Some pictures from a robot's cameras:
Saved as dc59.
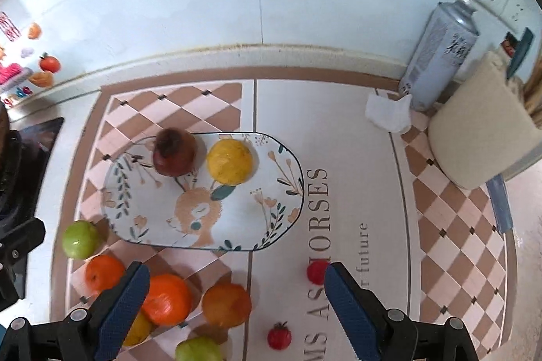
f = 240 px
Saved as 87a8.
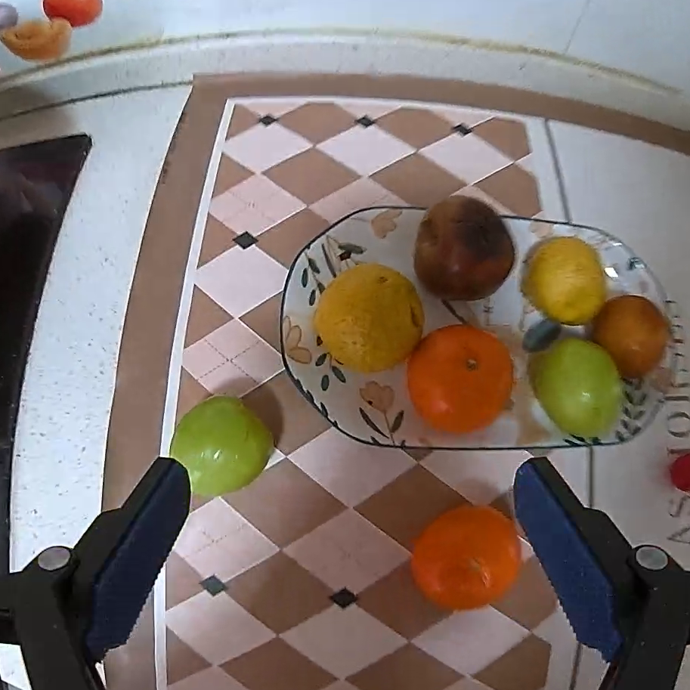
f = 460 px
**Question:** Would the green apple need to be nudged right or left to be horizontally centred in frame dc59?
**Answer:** Right.

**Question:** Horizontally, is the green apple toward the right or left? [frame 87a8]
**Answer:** Right.

